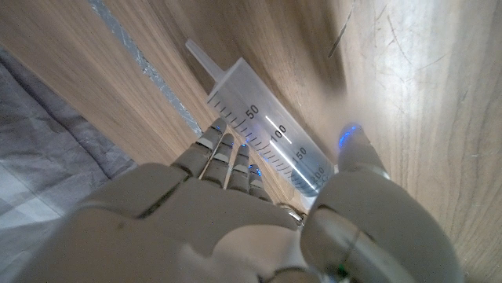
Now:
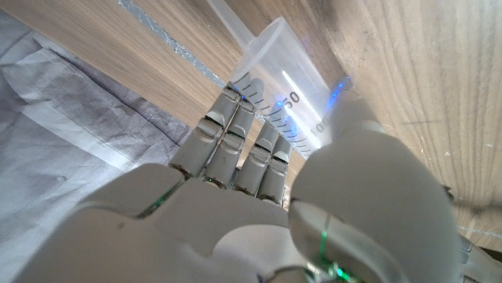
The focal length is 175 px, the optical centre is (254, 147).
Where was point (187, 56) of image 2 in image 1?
[155, 79]
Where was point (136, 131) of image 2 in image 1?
[56, 153]
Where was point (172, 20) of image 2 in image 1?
[150, 40]
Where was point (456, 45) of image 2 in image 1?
[386, 116]
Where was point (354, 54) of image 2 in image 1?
[315, 109]
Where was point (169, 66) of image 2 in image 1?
[131, 86]
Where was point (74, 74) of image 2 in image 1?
out of view
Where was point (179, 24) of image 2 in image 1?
[156, 46]
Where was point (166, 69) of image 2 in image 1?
[126, 89]
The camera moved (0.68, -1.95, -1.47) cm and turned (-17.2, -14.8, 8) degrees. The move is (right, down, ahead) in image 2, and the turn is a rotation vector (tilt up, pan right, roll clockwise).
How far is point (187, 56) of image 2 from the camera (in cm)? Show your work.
In image 1: (155, 79)
Lens distortion: small, but non-square pixels can throw off triangulation
Depth by eye ≈ 22.3 cm
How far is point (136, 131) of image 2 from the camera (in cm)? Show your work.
In image 1: (56, 153)
Lens distortion: small
Without the rotation = (56, 153) rotated by (17.2, 14.8, -8) degrees = (134, 123)
Disparity in y = 123 − 131 = -8 px, too small to triangulate
Depth by eye ≈ 40.4 cm
